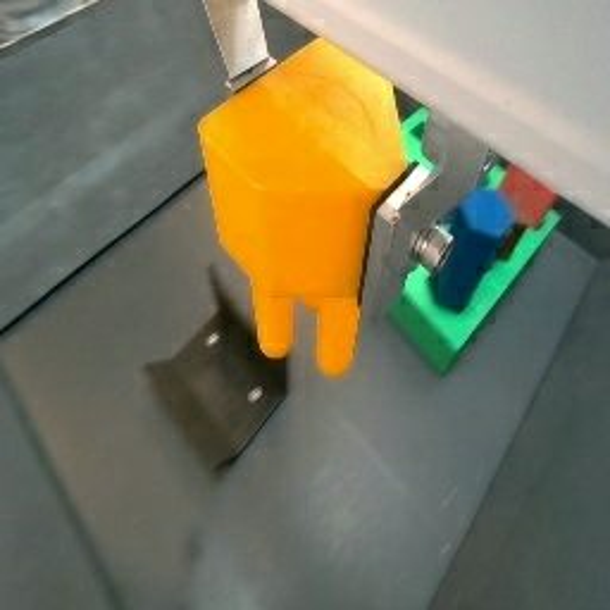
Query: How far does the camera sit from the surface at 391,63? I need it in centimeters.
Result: Roughly 7.4cm from the viewpoint.
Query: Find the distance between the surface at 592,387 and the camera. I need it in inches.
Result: Close to 15.5in.
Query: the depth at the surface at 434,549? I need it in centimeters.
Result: Somewhere near 36.4cm.
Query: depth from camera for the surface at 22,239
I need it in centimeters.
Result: Depth: 46.0cm.
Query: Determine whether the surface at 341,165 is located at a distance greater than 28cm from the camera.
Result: No.
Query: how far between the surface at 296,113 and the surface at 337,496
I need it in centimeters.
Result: Roughly 32.6cm.
